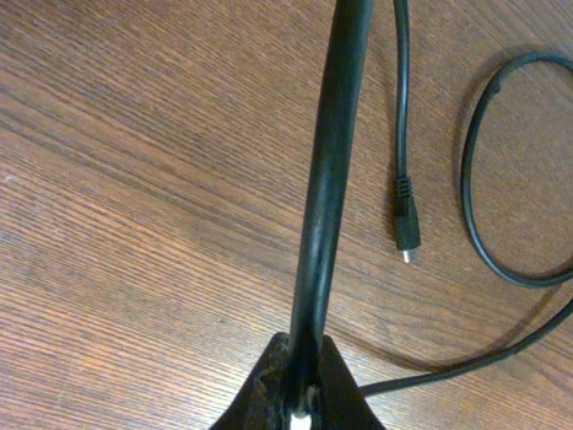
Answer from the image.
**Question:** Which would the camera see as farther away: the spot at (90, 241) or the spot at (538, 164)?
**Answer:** the spot at (538, 164)

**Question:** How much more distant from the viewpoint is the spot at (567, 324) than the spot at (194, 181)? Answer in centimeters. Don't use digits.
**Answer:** eight centimetres

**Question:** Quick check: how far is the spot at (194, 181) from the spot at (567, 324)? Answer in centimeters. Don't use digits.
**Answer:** twenty-seven centimetres

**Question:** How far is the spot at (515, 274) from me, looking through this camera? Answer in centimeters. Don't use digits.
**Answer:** twenty-five centimetres

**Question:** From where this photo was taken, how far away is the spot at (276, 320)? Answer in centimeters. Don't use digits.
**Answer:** twenty centimetres

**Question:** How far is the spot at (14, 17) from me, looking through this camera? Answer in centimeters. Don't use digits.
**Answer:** sixteen centimetres

